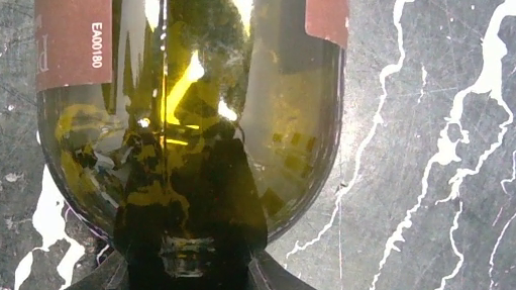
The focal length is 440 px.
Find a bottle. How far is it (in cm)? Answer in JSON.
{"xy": [190, 31], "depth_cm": 8.9}
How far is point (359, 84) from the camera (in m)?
0.153
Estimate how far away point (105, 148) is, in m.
0.098
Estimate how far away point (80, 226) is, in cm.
15.1
